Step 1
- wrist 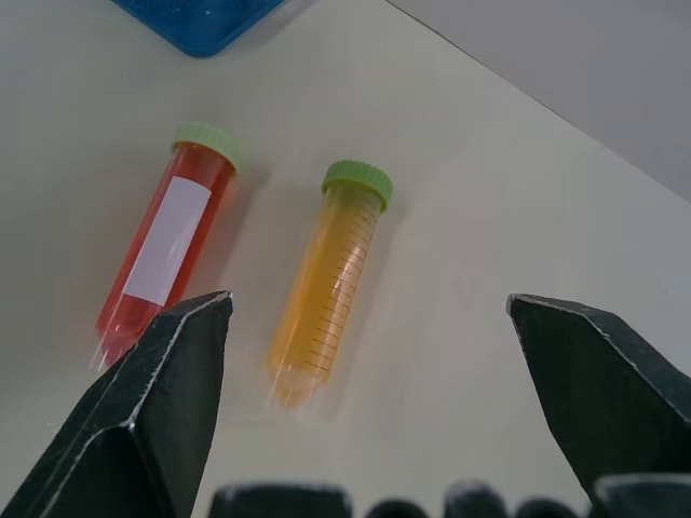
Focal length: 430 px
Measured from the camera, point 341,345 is 200 mm away.
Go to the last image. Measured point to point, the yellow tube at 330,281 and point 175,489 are 125 mm apart.
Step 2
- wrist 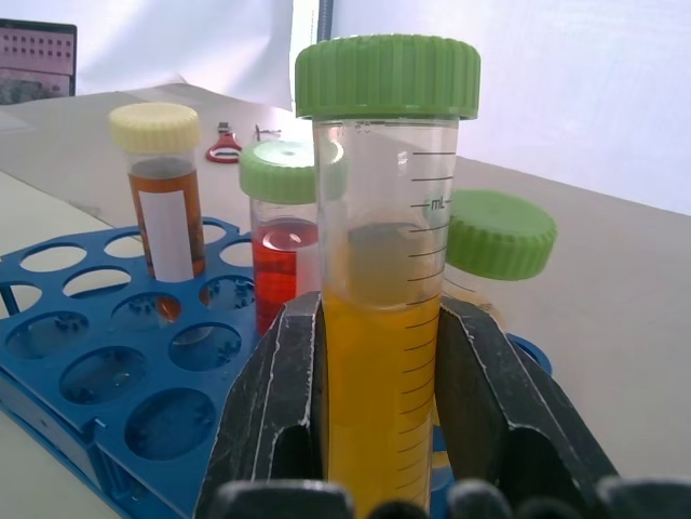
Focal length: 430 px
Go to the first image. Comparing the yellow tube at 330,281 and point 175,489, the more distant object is the yellow tube at 330,281.
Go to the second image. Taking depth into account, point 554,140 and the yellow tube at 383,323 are 752 mm apart.
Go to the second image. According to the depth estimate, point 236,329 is 180 mm from the camera.
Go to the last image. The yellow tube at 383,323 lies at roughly 80 mm from the camera.
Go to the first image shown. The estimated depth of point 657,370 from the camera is 63 mm.
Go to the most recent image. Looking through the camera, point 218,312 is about 189 mm away.
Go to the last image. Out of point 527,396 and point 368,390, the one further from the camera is point 368,390.
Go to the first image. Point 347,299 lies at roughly 187 mm from the camera.
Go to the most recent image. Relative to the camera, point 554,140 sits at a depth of 711 mm.
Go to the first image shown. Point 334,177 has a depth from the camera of 195 mm.
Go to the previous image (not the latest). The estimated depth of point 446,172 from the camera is 243 mm.
